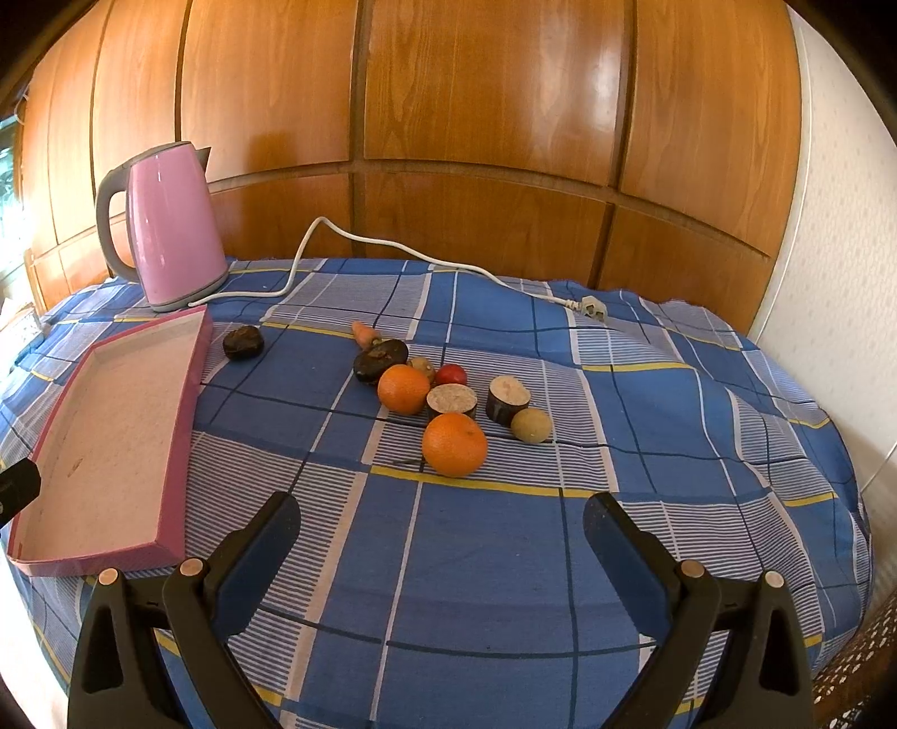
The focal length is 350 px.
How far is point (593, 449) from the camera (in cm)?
24.3
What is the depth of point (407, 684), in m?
0.114
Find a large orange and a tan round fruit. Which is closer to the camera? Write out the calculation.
Large orange: at (453, 446), depth ≈ 20.0 cm
Tan round fruit: at (531, 426), depth ≈ 23.7 cm
Depths: 20.0 < 23.7
Closer: large orange
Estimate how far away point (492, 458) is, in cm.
23.2
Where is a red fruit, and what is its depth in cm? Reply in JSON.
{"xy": [449, 373], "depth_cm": 27.1}
